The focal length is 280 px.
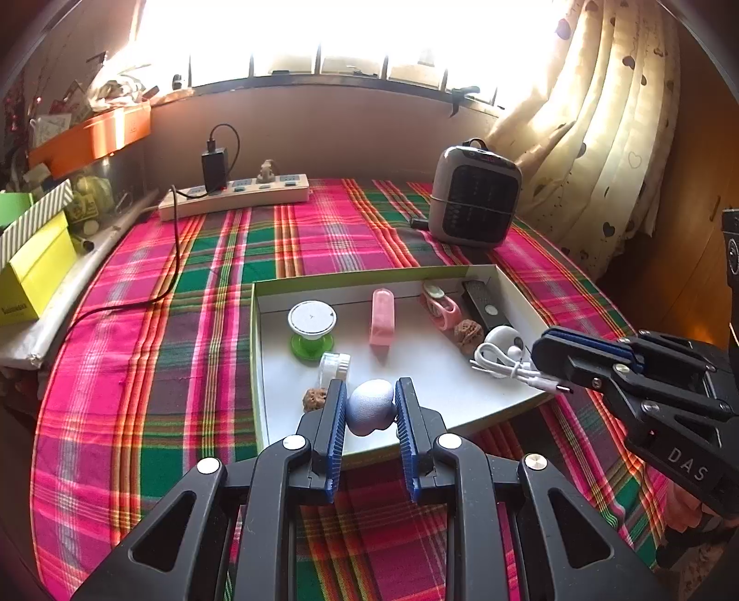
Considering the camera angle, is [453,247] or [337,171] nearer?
[453,247]

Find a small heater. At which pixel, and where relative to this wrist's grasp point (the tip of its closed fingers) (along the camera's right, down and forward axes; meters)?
[476,197], offset (0.133, -0.180, 0.184)

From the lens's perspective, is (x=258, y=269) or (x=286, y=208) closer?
(x=258, y=269)

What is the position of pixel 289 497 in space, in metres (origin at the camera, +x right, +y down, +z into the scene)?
(-0.021, 0.048, 0.062)

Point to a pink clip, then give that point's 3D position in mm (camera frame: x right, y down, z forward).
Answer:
(382, 317), at (10, 2, 218)

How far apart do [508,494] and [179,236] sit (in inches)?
16.89

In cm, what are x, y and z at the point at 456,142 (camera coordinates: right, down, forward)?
(20.2, -39.6, 55.0)

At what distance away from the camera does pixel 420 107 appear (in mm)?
488

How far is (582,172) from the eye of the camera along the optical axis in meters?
0.544

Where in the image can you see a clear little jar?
[334, 366]

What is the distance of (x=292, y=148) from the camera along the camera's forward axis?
0.506 m

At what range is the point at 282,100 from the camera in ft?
1.416

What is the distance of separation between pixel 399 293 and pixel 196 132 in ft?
1.800

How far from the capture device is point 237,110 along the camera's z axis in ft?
1.377

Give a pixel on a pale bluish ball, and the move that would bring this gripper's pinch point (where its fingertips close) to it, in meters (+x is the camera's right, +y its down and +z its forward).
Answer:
(371,406), offset (0.001, 0.000, -0.026)

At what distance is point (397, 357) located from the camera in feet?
0.725

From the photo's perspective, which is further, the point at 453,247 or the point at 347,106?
the point at 347,106

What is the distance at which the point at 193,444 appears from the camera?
148 mm

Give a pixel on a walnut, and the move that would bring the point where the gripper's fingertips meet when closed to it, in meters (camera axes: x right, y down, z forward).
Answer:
(315, 399), offset (-0.030, 0.014, 0.026)

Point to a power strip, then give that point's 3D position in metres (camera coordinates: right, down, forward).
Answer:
[236,194], at (-0.202, -0.182, 0.372)

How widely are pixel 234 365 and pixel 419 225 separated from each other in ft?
1.012

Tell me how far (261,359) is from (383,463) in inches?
4.52

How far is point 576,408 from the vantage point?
20.0 cm
